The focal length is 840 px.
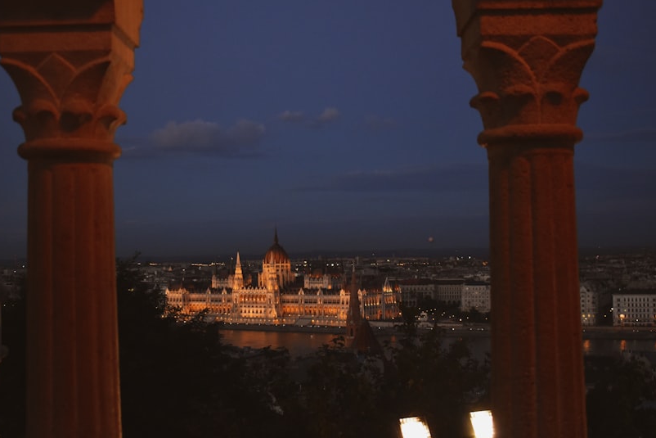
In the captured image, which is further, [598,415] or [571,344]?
[598,415]

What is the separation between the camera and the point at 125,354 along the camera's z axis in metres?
7.85

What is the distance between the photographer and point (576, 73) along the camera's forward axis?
2.54 m

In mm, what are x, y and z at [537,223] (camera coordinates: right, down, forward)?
(623, 15, 2508)

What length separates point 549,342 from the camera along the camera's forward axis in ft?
8.18

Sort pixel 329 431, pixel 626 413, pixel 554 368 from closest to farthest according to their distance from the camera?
pixel 554 368, pixel 329 431, pixel 626 413

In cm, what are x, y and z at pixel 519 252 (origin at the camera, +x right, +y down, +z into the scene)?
(57, 10, 252)

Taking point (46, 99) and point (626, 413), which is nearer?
point (46, 99)

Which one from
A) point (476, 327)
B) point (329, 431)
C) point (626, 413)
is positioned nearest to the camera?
point (329, 431)

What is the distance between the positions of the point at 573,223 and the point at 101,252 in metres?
1.48

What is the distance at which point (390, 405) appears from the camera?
260 inches

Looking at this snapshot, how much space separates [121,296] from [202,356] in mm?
1213

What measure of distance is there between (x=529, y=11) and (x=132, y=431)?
5.82m

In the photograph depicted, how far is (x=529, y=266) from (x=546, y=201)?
0.65 ft

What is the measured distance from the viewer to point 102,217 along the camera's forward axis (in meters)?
2.70

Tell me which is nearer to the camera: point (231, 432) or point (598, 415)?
point (231, 432)

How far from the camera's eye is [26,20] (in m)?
2.64

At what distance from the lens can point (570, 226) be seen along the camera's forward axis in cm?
253

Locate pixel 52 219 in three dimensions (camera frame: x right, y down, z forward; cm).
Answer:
(-88, 0, 266)

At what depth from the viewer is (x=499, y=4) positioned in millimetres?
2515

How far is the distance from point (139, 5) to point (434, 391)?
13.8 ft

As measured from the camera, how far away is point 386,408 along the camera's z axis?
6.60 m

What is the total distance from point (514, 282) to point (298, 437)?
13.7 feet
